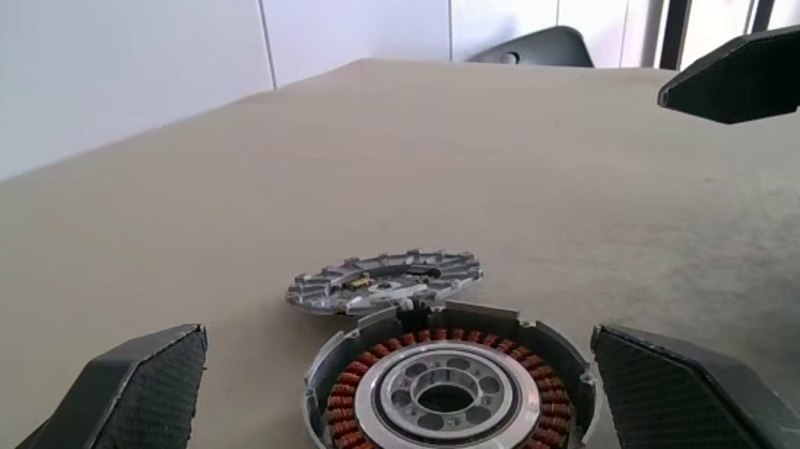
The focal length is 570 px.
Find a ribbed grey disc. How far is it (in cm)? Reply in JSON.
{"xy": [364, 284], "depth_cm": 25.2}
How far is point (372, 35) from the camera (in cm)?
82.0
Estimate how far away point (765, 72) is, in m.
0.193
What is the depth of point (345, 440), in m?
0.169
